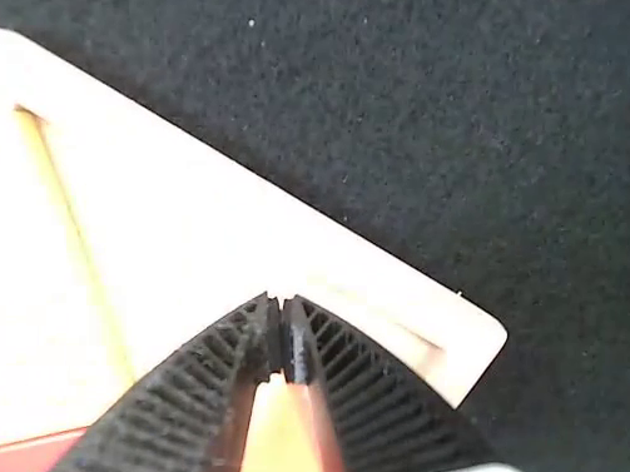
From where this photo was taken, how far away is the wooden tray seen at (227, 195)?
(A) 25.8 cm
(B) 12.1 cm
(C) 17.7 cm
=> (B)
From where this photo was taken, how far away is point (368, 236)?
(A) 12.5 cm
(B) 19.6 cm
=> (A)
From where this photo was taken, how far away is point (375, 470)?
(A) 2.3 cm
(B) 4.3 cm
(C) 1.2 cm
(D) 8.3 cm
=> (D)
